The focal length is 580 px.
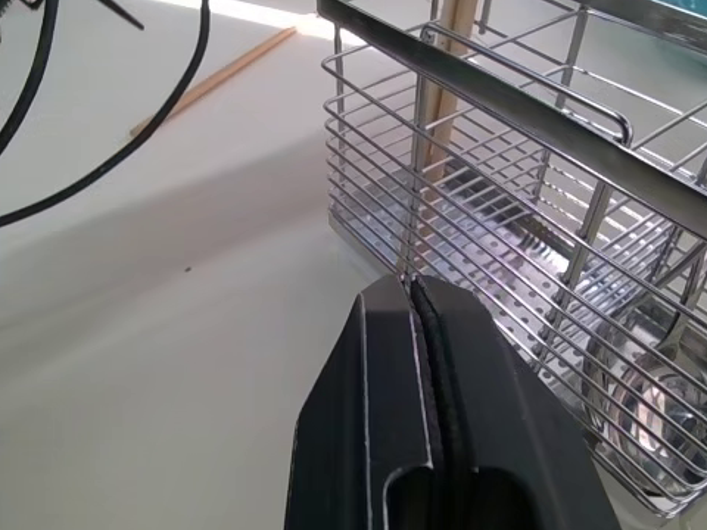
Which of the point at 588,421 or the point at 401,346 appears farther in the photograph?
the point at 588,421

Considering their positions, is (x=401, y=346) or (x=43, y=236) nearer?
(x=401, y=346)

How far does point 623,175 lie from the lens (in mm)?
157

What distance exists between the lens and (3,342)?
287mm

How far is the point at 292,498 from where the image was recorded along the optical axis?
0.062m

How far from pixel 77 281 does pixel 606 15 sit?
0.285 metres

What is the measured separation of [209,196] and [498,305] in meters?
0.190

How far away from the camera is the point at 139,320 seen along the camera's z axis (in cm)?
29.6

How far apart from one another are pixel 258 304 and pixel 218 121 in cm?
18.4

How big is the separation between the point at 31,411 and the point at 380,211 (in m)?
0.203

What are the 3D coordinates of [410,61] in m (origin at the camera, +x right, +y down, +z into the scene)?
(0.020, -0.071, 0.202)

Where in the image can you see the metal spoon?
[650,410]

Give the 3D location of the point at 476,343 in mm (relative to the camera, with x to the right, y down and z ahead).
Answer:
(15, 10, 74)

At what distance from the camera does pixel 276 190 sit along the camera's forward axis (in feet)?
1.207

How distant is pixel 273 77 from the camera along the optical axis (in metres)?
0.471

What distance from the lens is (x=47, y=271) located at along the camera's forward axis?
32.1cm

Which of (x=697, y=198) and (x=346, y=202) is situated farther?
(x=346, y=202)

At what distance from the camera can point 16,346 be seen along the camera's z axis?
285mm
